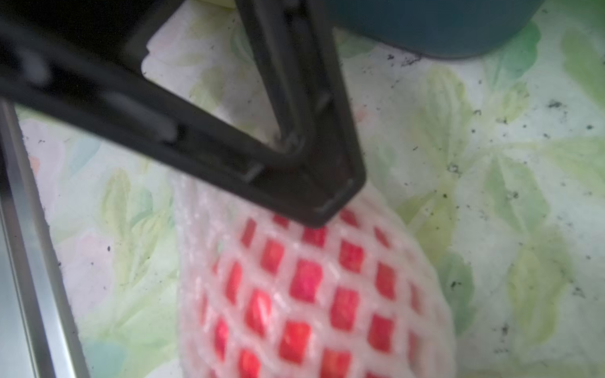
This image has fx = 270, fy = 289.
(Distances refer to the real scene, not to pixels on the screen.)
As the crow flies, pixel [4, 221] to pixel [363, 77] is 219 mm.
Pixel [42, 181] appears at a camera distance of 161 mm.
The real-world distance between pixel [425, 35] and pixel [75, 219] is approximately 204 mm.
For pixel [425, 35] versus pixel [123, 161], the deeper object is pixel [123, 161].
Pixel [75, 219] lies at roughly 148 mm from the camera.
In camera coordinates, pixel [363, 77] has a depth of 151 mm.
Relative to the camera, pixel [4, 221] sits at a depth of 155 mm.
The photo places pixel [124, 178] at a depth of 152 mm.
